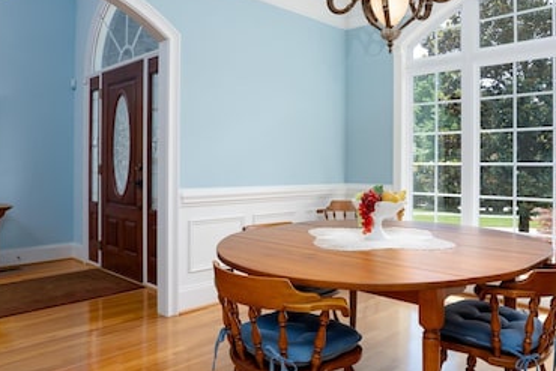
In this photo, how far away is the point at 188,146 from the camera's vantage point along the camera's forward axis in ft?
12.3

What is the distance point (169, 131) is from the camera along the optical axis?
3593 millimetres

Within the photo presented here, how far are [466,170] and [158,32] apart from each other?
9.85 ft

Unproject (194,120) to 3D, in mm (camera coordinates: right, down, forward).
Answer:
(-696, -548, 3757)

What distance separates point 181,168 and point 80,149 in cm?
279

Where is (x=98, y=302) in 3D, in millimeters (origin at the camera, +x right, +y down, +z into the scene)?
(-1580, 1020, 4080)

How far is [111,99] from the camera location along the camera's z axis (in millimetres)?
5055

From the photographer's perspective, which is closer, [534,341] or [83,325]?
[534,341]

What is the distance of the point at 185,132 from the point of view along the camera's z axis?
12.2ft

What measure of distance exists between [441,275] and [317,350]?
0.53 meters

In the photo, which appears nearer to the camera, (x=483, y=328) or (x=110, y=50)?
(x=483, y=328)

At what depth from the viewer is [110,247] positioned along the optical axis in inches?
205

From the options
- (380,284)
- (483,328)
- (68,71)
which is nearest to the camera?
(380,284)

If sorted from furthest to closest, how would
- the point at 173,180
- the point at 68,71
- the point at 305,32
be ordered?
the point at 68,71 > the point at 305,32 > the point at 173,180

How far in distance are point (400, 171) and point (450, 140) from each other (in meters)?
0.58

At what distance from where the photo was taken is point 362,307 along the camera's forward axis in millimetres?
3910

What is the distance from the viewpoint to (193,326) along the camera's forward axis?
3.47 meters

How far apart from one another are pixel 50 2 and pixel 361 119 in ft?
13.7

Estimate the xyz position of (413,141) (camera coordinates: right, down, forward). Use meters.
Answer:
(1.41, -0.46, 4.66)

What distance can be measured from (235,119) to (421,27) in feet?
6.97

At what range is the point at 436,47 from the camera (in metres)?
4.46

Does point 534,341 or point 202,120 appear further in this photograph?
point 202,120

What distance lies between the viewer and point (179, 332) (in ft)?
11.0
